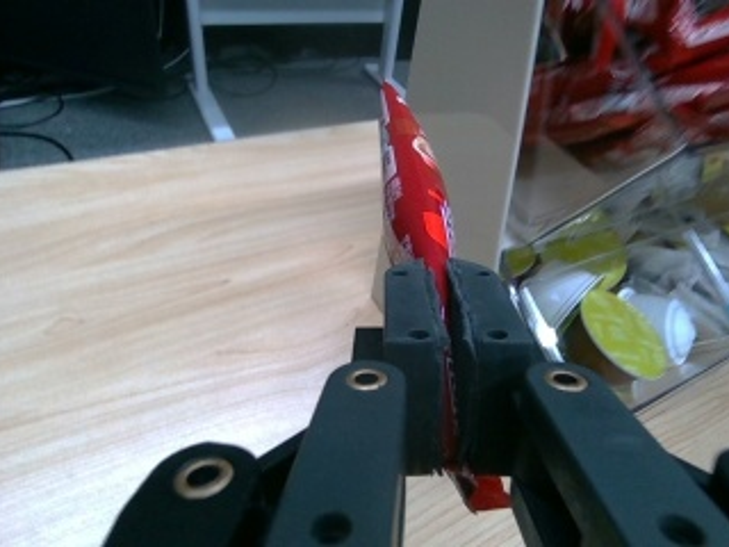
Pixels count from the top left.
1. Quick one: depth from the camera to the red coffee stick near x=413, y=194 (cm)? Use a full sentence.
The red coffee stick near x=413, y=194 sits 11.8 cm from the camera.
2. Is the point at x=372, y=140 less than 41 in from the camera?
Yes.
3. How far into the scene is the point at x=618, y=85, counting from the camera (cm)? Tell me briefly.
The point at x=618, y=85 is at a depth of 16.3 cm.
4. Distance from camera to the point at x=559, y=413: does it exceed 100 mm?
No.
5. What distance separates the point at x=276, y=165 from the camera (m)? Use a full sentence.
The point at x=276, y=165 lies at roughly 0.458 m from the camera.
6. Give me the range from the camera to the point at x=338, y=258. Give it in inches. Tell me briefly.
The depth of the point at x=338, y=258 is 15.0 in.
